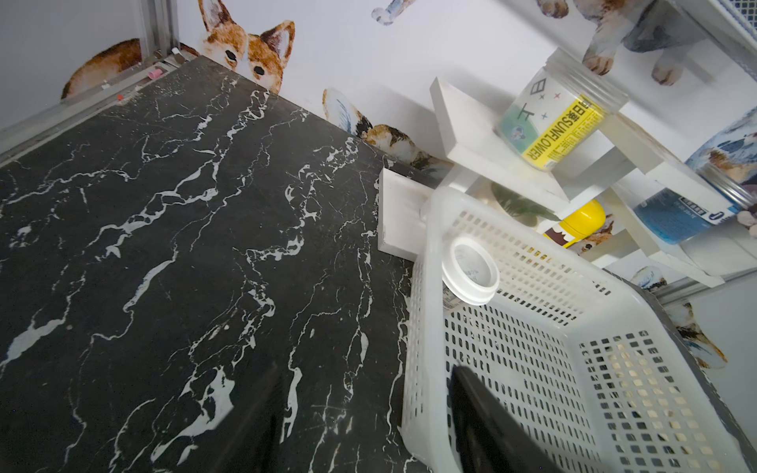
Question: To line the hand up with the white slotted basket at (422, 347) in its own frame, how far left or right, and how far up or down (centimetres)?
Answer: Right by 3.6 centimetres, down by 6.2 centimetres.

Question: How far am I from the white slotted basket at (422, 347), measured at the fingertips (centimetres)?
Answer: 9.8 centimetres.

